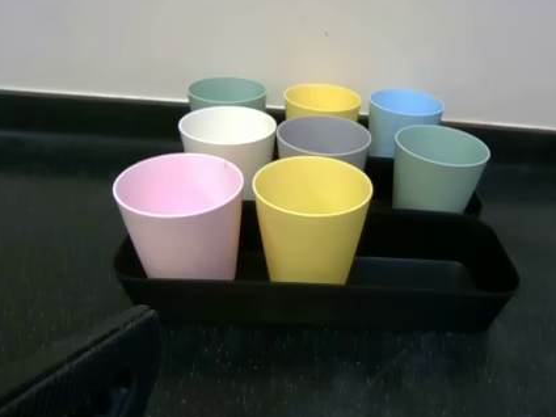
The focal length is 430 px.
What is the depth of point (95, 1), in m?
0.43
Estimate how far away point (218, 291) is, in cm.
25.5
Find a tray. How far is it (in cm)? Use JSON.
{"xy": [418, 243], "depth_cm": 33.7}
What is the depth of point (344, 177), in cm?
29.3
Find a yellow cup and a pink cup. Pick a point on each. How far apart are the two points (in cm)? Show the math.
Yellow cup: pixel (314, 190), depth ≈ 30.1 cm
Pink cup: pixel (180, 189), depth ≈ 27.8 cm
Difference across the image ≈ 8.6 cm
Depth difference = 30.1 - 27.8 = 2.3 cm
Distance = √(difference across the image² + depth difference²) = √(8.6² + 2.3²) = 8.9 cm
